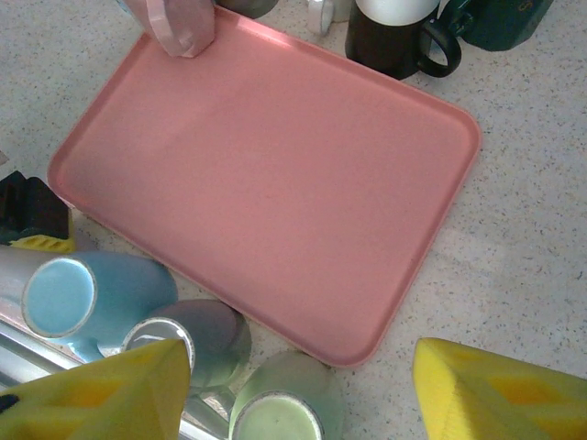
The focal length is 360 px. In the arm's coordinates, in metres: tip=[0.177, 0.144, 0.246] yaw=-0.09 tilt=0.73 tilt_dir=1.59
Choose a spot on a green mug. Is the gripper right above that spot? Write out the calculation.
Green mug: pixel (290, 401)
Where the gripper would land: (325, 330)
Offset right in the picture ~ -0.020 m
Offset up in the picture ~ -0.038 m
Picture right, in the arm's axes = (cos(yaw), sin(yaw)) = (cos(-0.09), sin(-0.09)) = (0.996, -0.090)
Picture up, in the arm's axes = (-sin(yaw), cos(yaw)) = (0.090, 0.996)
Move = offset right * picture right + offset up * picture up = -0.020 * (0.996, -0.090) + (-0.038) * (0.090, 0.996) = (-0.023, -0.036) m
Target = tip + move = (0.177, 0.144) + (-0.023, -0.036) = (0.154, 0.108) m
Distance to move = sqrt((-0.023)**2 + (-0.036)**2) = 0.043 m
Lined up (within 0.02 m)? 0.043 >= 0.02, so no
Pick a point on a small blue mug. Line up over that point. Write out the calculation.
Small blue mug: pixel (84, 298)
Where the gripper would land: (325, 330)
Offset right in the picture ~ -0.161 m
Offset up in the picture ~ 0.024 m
Picture right, in the arm's axes = (cos(yaw), sin(yaw)) = (cos(-0.09), sin(-0.09)) = (0.996, -0.090)
Picture up, in the arm's axes = (-sin(yaw), cos(yaw)) = (0.090, 0.996)
Move = offset right * picture right + offset up * picture up = -0.161 * (0.996, -0.090) + 0.024 * (0.090, 0.996) = (-0.158, 0.038) m
Target = tip + move = (0.177, 0.144) + (-0.158, 0.038) = (0.019, 0.182) m
Distance to move = sqrt((-0.158)**2 + 0.038**2) = 0.163 m
Already lined up (within 0.02 m)? 0.163 >= 0.02, so no
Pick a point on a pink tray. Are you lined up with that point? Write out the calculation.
Pink tray: pixel (292, 178)
Where the gripper would land: (325, 330)
Offset right in the picture ~ -0.029 m
Offset up in the picture ~ 0.145 m
Picture right, in the arm's axes = (cos(yaw), sin(yaw)) = (cos(-0.09), sin(-0.09)) = (0.996, -0.090)
Picture up, in the arm's axes = (-sin(yaw), cos(yaw)) = (0.090, 0.996)
Move = offset right * picture right + offset up * picture up = -0.029 * (0.996, -0.090) + 0.145 * (0.090, 0.996) = (-0.016, 0.147) m
Target = tip + move = (0.177, 0.144) + (-0.016, 0.147) = (0.161, 0.291) m
Distance to move = sqrt((-0.016)**2 + 0.147**2) = 0.148 m
Lined up (within 0.02 m)? 0.148 >= 0.02, so no
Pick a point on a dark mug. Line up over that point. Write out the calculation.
Dark mug: pixel (392, 32)
Where the gripper would land: (325, 330)
Offset right in the picture ~ 0.067 m
Offset up in the picture ~ 0.252 m
Picture right, in the arm's axes = (cos(yaw), sin(yaw)) = (cos(-0.09), sin(-0.09)) = (0.996, -0.090)
Picture up, in the arm's axes = (-sin(yaw), cos(yaw)) = (0.090, 0.996)
Move = offset right * picture right + offset up * picture up = 0.067 * (0.996, -0.090) + 0.252 * (0.090, 0.996) = (0.089, 0.245) m
Target = tip + move = (0.177, 0.144) + (0.089, 0.245) = (0.266, 0.389) m
Distance to move = sqrt(0.089**2 + 0.245**2) = 0.261 m
Already lined up (within 0.02 m)? 0.261 >= 0.02, so no
